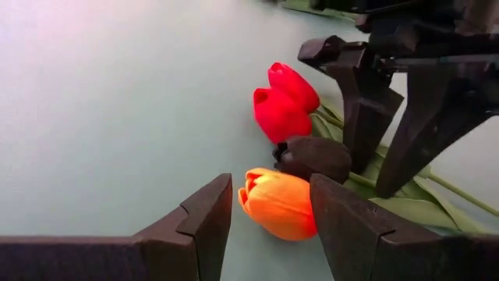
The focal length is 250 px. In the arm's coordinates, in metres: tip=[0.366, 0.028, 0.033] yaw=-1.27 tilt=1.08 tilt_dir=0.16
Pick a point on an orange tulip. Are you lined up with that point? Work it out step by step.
Orange tulip: at (274, 195)
Where the gripper would land if lowered straight down: (268, 196)
Offset right in the image ≈ 0.003 m
Offset up in the image ≈ 0.000 m
Image right, in the arm's axes = (cos(yaw), sin(yaw)) = (cos(-1.27), sin(-1.27)) = (0.296, -0.955)
Image up, in the arm's axes = (-sin(yaw), cos(yaw)) = (0.955, 0.296)
Move = offset right * image right + offset up * image up = 0.003 * (0.296, -0.955) + 0.000 * (0.955, 0.296) = (0.001, -0.003) m
New position = tip + move = (0.366, 0.028) + (0.001, -0.003) = (0.367, 0.025) m
Length of the move = sqrt(0.001^2 + (-0.003)^2) = 0.003 m
Lined up (within 0.02 m)? 0.003 < 0.02, so yes
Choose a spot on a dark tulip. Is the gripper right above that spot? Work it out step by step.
Dark tulip: at (309, 155)
Where the gripper would land if lowered straight down: (268, 196)
Offset right in the image ≈ 0.026 m
Offset up in the image ≈ 0.030 m
Image right, in the arm's axes = (cos(yaw), sin(yaw)) = (cos(-1.27), sin(-1.27)) = (0.296, -0.955)
Image up, in the arm's axes = (-sin(yaw), cos(yaw)) = (0.955, 0.296)
Move = offset right * image right + offset up * image up = 0.026 * (0.296, -0.955) + 0.030 * (0.955, 0.296) = (0.036, -0.016) m
New position = tip + move = (0.366, 0.028) + (0.036, -0.016) = (0.402, 0.012) m
Length of the move = sqrt(0.036^2 + (-0.016)^2) = 0.039 m
Lined up (within 0.02 m)? 0.039 >= 0.02, so no
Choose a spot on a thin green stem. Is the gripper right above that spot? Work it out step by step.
Thin green stem: at (449, 186)
Where the gripper would land if lowered straight down: (268, 196)
Offset right in the image ≈ 0.163 m
Offset up in the image ≈ 0.047 m
Image right, in the arm's axes = (cos(yaw), sin(yaw)) = (cos(-1.27), sin(-1.27)) = (0.296, -0.955)
Image up, in the arm's axes = (-sin(yaw), cos(yaw)) = (0.955, 0.296)
Move = offset right * image right + offset up * image up = 0.163 * (0.296, -0.955) + 0.047 * (0.955, 0.296) = (0.093, -0.142) m
New position = tip + move = (0.366, 0.028) + (0.093, -0.142) = (0.459, -0.114) m
Length of the move = sqrt(0.093^2 + (-0.142)^2) = 0.170 m
Lined up (within 0.02 m)? 0.170 >= 0.02, so no
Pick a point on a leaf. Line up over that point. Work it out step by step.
Leaf: at (418, 211)
Where the gripper would land if lowered straight down: (268, 196)
Offset right in the image ≈ 0.116 m
Offset up in the image ≈ 0.019 m (measured parallel to the ground, though from here the point appears below the landing spot)
Image right, in the arm's axes = (cos(yaw), sin(yaw)) = (cos(-1.27), sin(-1.27)) = (0.296, -0.955)
Image up, in the arm's axes = (-sin(yaw), cos(yaw)) = (0.955, 0.296)
Move = offset right * image right + offset up * image up = 0.116 * (0.296, -0.955) + 0.019 * (0.955, 0.296) = (0.052, -0.105) m
New position = tip + move = (0.366, 0.028) + (0.052, -0.105) = (0.418, -0.077) m
Length of the move = sqrt(0.052^2 + (-0.105)^2) = 0.117 m
Lined up already (within 0.02 m)? 0.117 >= 0.02, so no
